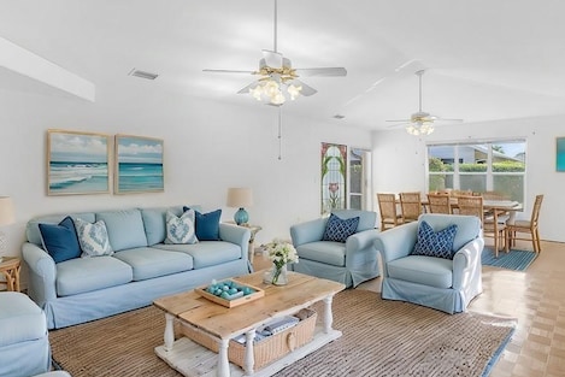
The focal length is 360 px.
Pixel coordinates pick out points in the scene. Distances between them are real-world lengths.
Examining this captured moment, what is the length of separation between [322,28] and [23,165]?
3.42 meters

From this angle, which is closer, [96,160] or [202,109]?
[96,160]

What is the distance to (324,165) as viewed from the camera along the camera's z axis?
307 inches

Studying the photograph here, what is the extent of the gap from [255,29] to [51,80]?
2.10 m

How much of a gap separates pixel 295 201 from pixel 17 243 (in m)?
4.42

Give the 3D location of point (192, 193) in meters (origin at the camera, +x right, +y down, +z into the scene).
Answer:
(-1.33, 0.07, 5.31)

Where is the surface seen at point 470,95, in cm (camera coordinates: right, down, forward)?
(304, -151, 585)

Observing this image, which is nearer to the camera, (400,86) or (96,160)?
(96,160)

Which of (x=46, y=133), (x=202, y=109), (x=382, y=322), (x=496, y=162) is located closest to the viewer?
(x=382, y=322)

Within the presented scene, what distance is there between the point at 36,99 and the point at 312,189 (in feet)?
16.1

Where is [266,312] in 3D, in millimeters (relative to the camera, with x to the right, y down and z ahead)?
(-109, 850, 2501)

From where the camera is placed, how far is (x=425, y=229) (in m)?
4.03

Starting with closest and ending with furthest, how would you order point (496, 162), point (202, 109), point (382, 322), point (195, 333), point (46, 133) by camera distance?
1. point (195, 333)
2. point (382, 322)
3. point (46, 133)
4. point (202, 109)
5. point (496, 162)

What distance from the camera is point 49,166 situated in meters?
3.97

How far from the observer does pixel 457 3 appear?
2.69m

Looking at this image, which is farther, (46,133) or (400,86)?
(400,86)

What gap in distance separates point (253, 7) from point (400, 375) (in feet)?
9.84

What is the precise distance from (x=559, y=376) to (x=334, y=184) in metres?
5.89

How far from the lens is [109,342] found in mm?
2912

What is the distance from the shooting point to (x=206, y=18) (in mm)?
3160

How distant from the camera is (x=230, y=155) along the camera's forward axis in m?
5.77

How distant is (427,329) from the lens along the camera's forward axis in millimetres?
3139

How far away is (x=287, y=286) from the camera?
120 inches
